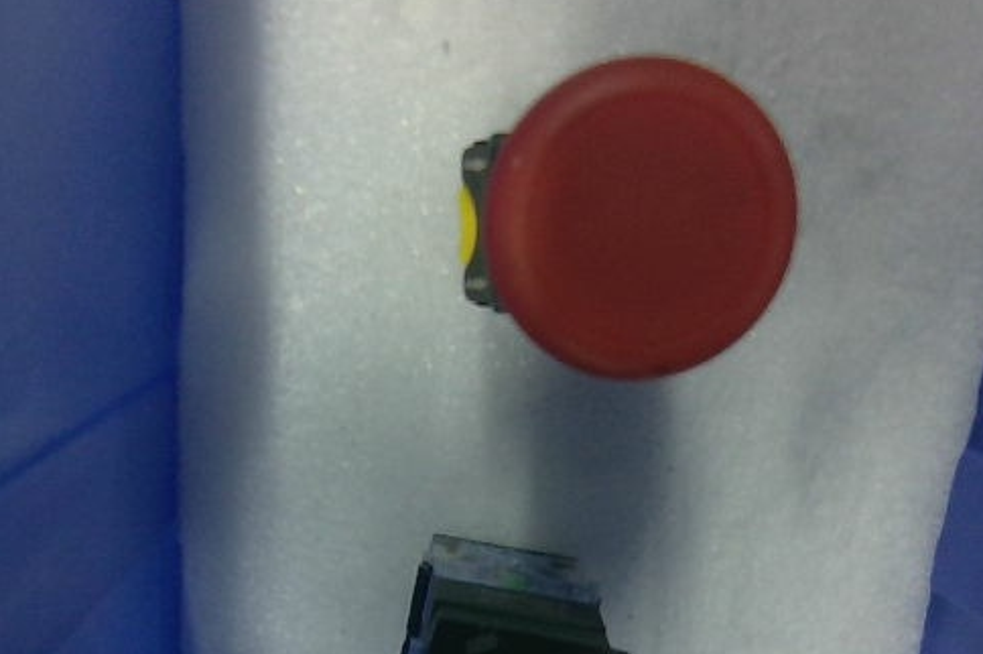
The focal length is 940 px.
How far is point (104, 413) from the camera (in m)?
0.156
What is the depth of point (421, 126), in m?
0.182
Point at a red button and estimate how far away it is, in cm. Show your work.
Pixel: (640, 206)
Endpoints: (640, 59), (640, 376)
Size in pixels = 376 − 59 = 317 px
Real size ≈ 3.7 cm
Depth = focal length × real size ÷ size in pixels = 940 × 3.7 ÷ 317 = 11.0 cm
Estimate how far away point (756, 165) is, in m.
0.111
